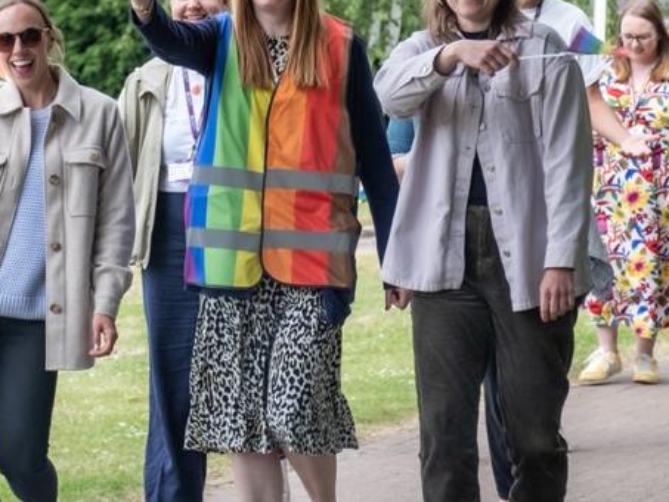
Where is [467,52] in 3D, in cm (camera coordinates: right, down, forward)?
(37, -55, 633)

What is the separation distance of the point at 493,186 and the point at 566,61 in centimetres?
44

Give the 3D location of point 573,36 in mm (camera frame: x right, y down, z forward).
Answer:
(728, -654, 6931)

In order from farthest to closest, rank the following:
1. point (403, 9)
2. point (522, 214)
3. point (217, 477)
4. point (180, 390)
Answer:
point (403, 9)
point (217, 477)
point (180, 390)
point (522, 214)

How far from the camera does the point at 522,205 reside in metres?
6.66

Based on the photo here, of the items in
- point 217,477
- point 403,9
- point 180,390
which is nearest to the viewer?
point 180,390

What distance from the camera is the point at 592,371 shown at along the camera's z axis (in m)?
12.1

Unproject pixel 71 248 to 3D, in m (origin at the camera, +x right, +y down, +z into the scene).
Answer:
(-0.79, -0.01, 6.84)

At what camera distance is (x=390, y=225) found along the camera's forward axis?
719 centimetres

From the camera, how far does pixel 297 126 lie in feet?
22.9

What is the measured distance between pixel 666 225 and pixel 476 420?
18.1 feet

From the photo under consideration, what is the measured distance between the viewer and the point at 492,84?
22.0 feet

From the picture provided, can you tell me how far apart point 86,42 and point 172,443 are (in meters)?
26.0

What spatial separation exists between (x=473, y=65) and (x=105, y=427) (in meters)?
5.00

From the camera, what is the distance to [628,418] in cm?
1083

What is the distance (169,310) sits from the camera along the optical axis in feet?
25.7

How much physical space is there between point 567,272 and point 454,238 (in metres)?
0.35

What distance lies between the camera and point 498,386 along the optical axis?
7.59 m

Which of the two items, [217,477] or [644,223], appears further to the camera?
[644,223]

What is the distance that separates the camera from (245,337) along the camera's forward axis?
7.01m

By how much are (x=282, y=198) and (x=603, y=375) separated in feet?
18.1
